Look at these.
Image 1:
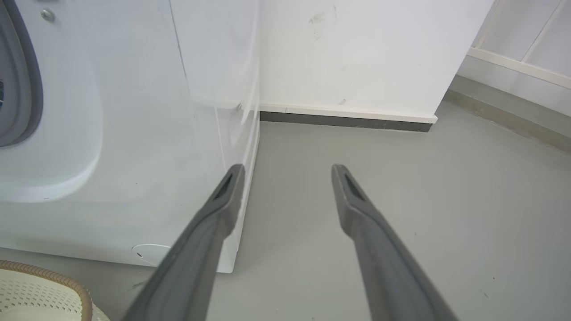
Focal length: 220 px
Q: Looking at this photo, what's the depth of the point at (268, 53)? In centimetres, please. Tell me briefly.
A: Roughly 72.1 centimetres from the viewpoint.
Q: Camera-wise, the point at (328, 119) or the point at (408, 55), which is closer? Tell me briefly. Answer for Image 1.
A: The point at (408, 55), I think.
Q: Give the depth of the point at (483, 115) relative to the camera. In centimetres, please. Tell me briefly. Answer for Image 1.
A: Roughly 99.3 centimetres from the viewpoint.
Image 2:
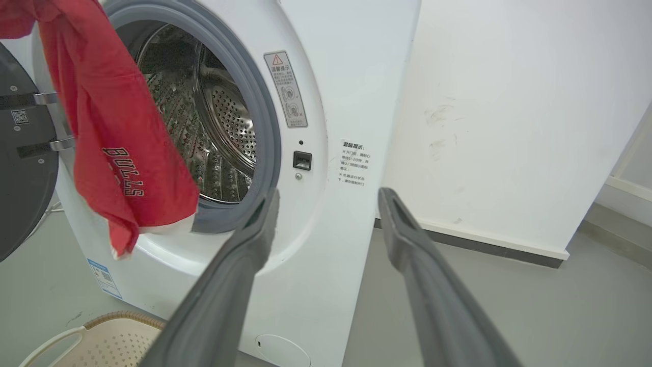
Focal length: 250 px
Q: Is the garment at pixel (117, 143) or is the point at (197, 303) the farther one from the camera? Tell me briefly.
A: The garment at pixel (117, 143) is the more distant one.
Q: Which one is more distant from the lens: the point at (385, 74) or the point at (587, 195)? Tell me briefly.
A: Probably the point at (587, 195).
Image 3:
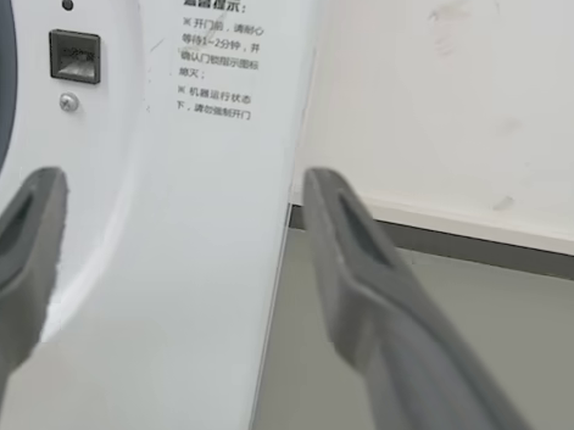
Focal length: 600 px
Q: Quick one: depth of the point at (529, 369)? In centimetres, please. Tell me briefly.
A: Roughly 81.5 centimetres.
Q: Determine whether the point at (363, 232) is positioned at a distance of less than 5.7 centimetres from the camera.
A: no
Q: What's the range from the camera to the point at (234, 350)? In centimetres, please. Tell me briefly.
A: 29.8 centimetres or so.
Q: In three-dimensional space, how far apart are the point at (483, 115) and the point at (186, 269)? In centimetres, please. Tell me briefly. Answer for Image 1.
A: The distance is about 136.8 centimetres.
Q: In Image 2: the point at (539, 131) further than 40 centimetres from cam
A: yes
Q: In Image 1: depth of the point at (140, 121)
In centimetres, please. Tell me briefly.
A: Estimated at 18.5 centimetres.
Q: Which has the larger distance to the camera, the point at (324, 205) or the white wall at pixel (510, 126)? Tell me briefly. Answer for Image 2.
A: the white wall at pixel (510, 126)
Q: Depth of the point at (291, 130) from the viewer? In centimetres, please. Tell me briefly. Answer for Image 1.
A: Approximately 83.9 centimetres.
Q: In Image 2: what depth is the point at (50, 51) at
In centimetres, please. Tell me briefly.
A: The point at (50, 51) sits about 20.3 centimetres away.
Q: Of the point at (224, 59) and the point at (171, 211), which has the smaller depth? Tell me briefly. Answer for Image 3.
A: The point at (224, 59) is the nearer one.
